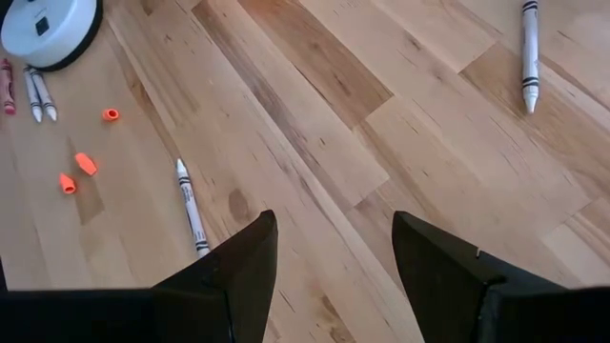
The left/right displacement of the orange cap at [86, 162] relative to the tool tip is 0.241 m left.
The along-axis distance from the fingertips to the orange cap at [86, 162] works out to 0.199 m.
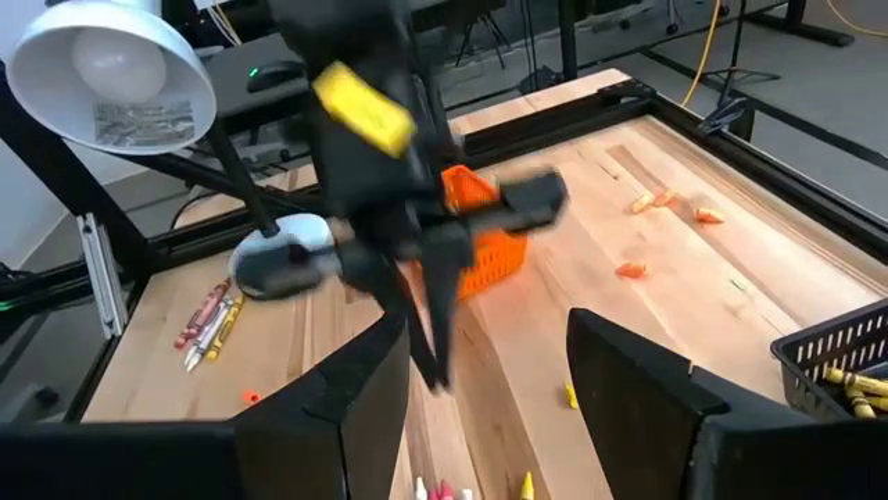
The left/right displacement of the orange basket at [501, 249] relative to the tool tip is 0.034 m right.
The along-axis distance from the fingertips to the orange basket at [501, 249] works out to 0.295 m.
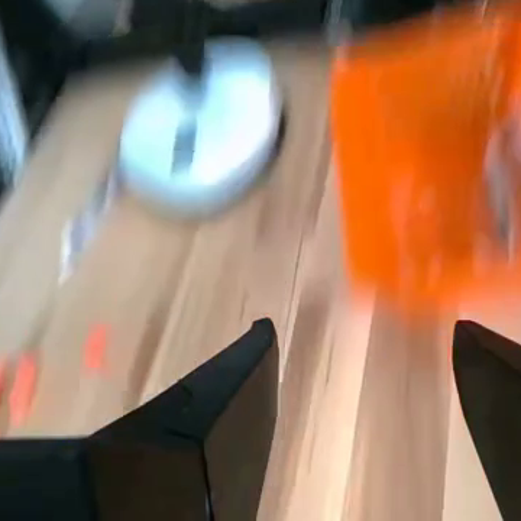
The left/right displacement of the orange basket at [462, 122] relative to the tool tip is 0.071 m right.
The along-axis distance from the fingertips to the orange basket at [462, 122] works out to 0.203 m.
